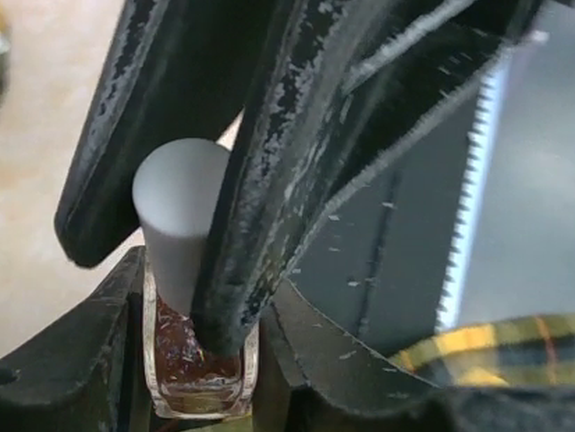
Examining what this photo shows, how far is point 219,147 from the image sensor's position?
3.19 inches

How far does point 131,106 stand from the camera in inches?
2.84

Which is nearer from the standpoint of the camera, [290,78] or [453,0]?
[290,78]

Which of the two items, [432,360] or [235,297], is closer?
[235,297]

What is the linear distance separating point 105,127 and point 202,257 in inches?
0.80

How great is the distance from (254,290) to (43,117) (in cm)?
31.4

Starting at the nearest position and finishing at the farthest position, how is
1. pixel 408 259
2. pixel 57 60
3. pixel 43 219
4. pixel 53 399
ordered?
pixel 53 399, pixel 43 219, pixel 57 60, pixel 408 259

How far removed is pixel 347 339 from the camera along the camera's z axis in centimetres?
9.4

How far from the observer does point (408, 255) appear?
0.43m

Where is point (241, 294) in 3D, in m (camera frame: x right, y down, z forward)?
(-0.006, 0.010, 0.074)

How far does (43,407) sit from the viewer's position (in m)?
0.05

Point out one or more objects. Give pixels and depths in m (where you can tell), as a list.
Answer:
- grey cap (177, 190): 0.077 m
- glass bottle (198, 374)

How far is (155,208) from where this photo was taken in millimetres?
75

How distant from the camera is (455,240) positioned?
446 mm

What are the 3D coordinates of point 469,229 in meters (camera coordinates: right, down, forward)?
(0.128, 0.009, 0.454)

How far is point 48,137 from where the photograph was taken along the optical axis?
0.35 m

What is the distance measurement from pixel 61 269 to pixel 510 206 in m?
0.33

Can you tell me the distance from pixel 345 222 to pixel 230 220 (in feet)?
1.14
